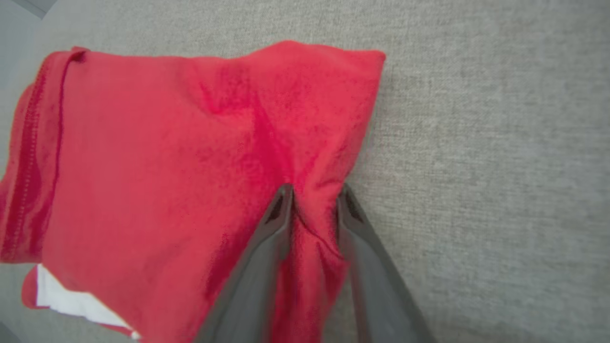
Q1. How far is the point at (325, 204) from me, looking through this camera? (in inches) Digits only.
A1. 3.3

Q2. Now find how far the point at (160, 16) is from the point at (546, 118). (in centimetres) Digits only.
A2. 24.3

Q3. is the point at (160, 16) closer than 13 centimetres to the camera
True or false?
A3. False.

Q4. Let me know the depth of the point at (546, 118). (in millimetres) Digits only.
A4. 80

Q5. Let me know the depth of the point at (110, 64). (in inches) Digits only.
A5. 4.5

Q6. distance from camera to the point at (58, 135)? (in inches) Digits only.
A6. 4.5

